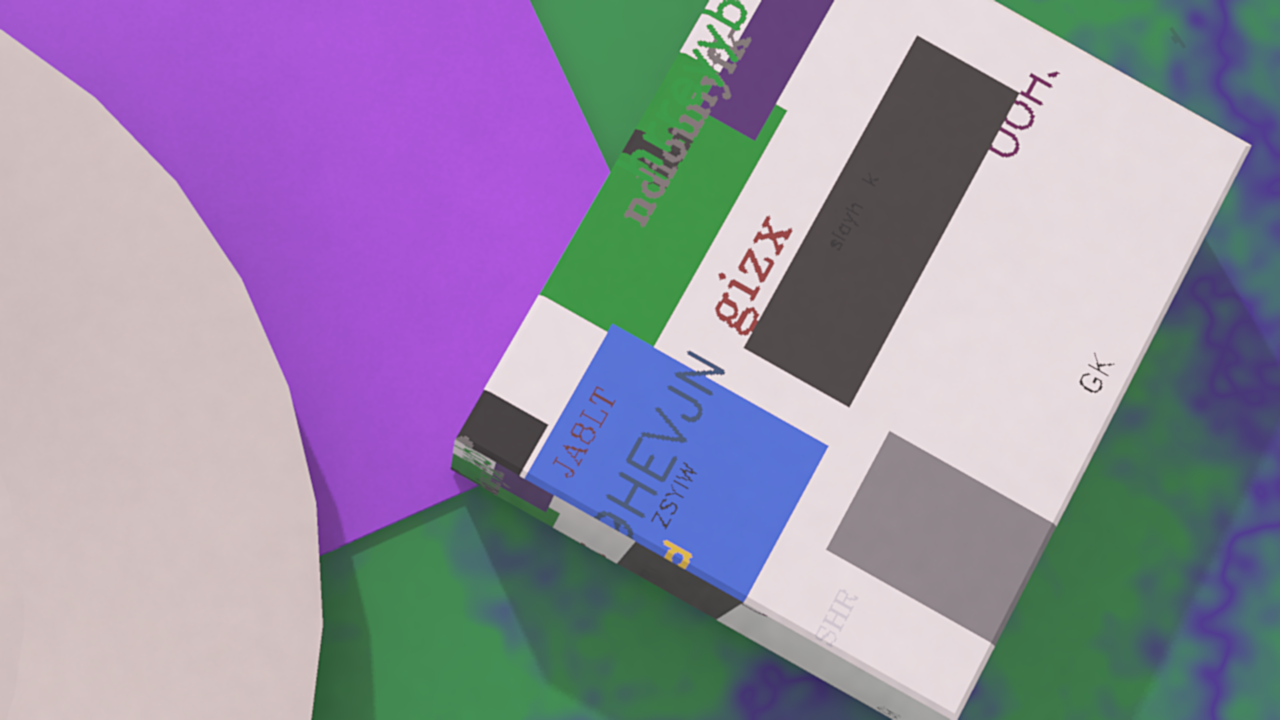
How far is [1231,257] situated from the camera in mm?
357

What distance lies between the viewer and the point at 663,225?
318 mm

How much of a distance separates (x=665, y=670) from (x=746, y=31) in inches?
3.54

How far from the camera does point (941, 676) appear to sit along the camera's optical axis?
1.017 ft

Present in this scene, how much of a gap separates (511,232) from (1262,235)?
113mm

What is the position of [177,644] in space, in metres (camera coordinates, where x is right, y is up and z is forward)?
(-0.062, -0.038, 0.318)

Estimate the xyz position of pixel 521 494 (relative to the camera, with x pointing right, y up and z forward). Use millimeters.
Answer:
(-16, -18, 324)

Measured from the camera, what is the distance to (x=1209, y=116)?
361 mm

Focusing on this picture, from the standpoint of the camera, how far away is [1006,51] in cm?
32.7

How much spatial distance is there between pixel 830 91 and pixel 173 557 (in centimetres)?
10.9

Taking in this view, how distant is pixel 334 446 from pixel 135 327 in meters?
0.033

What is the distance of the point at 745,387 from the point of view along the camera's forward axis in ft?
1.033

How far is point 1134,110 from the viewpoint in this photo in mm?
328

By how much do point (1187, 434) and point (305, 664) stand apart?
133 millimetres

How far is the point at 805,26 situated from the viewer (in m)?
0.325

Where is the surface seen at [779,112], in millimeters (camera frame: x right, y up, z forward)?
(19, 33, 322)

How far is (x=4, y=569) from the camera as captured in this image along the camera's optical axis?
32.5 centimetres

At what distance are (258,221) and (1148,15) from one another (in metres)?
0.138
